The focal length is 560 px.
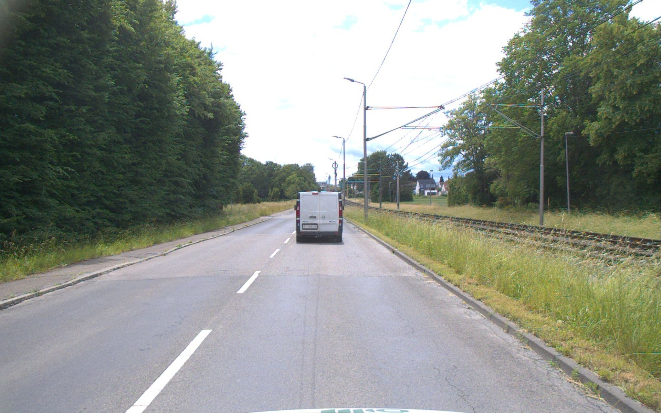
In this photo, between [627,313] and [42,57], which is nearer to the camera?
[627,313]

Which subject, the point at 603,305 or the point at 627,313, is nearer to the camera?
the point at 627,313

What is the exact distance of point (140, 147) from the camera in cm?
2753

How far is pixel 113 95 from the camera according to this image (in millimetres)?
22433

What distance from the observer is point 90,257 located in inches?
651

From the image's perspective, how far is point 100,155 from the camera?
21933 mm

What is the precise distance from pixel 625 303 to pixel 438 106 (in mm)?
30699

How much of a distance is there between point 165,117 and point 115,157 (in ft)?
14.5

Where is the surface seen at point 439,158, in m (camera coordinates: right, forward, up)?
(14.72, 78.95, 6.01)

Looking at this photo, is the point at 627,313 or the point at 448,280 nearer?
the point at 627,313

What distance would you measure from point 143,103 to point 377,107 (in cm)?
1487

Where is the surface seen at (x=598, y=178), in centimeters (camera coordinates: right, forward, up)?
(2063, 4373, 186)

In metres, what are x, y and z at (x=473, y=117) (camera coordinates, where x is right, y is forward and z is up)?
(19.13, 77.51, 11.34)

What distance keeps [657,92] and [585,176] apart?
36.0 ft

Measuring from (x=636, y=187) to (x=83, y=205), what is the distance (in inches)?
1300

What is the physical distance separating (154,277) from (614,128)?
33.6 m

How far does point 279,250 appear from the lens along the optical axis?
17.2 m

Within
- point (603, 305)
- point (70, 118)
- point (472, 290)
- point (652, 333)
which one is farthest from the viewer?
point (70, 118)

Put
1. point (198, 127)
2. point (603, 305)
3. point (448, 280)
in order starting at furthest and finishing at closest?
point (198, 127) > point (448, 280) > point (603, 305)

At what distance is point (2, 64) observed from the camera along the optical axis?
16820 millimetres

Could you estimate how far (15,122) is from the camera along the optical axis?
16294 millimetres

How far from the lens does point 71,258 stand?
15.6m

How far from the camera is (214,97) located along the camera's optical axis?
3868 cm
